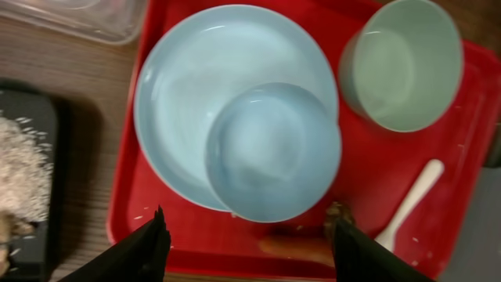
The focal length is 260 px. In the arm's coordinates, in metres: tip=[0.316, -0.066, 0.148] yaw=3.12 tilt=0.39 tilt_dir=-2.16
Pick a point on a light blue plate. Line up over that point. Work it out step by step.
Light blue plate: at (237, 48)
Spot straight below the gripper: (215, 157)
Gap right in the picture ≈ 0.022 m
Gap up in the picture ≈ 0.102 m
Picture right, in the arm's axes = (cos(yaw), sin(yaw)) = (cos(3.12), sin(3.12)) = (-1.000, 0.022)
Picture up, in the arm's axes = (-sin(yaw), cos(yaw)) = (-0.022, -1.000)
Move = gap right * picture right + gap up * picture up = 0.022 * (-1.000, 0.022) + 0.102 * (-0.022, -1.000) = (-0.024, -0.102) m
Target = tip + move = (0.316, -0.066) + (-0.024, -0.102) = (0.292, -0.168) m
Length of the move = sqrt((-0.024)^2 + (-0.102)^2) = 0.105 m
Lined up before moving (within 0.02 m)? 0.105 >= 0.02, so no
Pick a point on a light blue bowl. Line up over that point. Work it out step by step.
Light blue bowl: at (274, 148)
Spot straight below the gripper: (215, 157)
Gap right in the picture ≈ 0.061 m
Gap up in the picture ≈ 0.005 m
Picture right, in the arm's axes = (cos(yaw), sin(yaw)) = (cos(3.12), sin(3.12)) = (-1.000, 0.022)
Picture up, in the arm's axes = (-sin(yaw), cos(yaw)) = (-0.022, -1.000)
Move = gap right * picture right + gap up * picture up = 0.061 * (-1.000, 0.022) + 0.005 * (-0.022, -1.000) = (-0.061, -0.004) m
Target = tip + move = (0.316, -0.066) + (-0.061, -0.004) = (0.255, -0.070) m
Length of the move = sqrt((-0.061)^2 + (-0.004)^2) = 0.061 m
Lined up before moving (within 0.02 m)? 0.061 >= 0.02, so no
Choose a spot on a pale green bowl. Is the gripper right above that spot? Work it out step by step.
Pale green bowl: at (401, 65)
Spot straight below the gripper: (215, 157)
Gap right in the picture ≈ 0.209 m
Gap up in the picture ≈ 0.097 m
Picture right, in the arm's axes = (cos(yaw), sin(yaw)) = (cos(3.12), sin(3.12)) = (-1.000, 0.022)
Picture up, in the arm's axes = (-sin(yaw), cos(yaw)) = (-0.022, -1.000)
Move = gap right * picture right + gap up * picture up = 0.209 * (-1.000, 0.022) + 0.097 * (-0.022, -1.000) = (-0.211, -0.092) m
Target = tip + move = (0.316, -0.066) + (-0.211, -0.092) = (0.105, -0.158) m
Length of the move = sqrt((-0.211)^2 + (-0.092)^2) = 0.230 m
Lined up (within 0.02 m)? 0.230 >= 0.02, so no
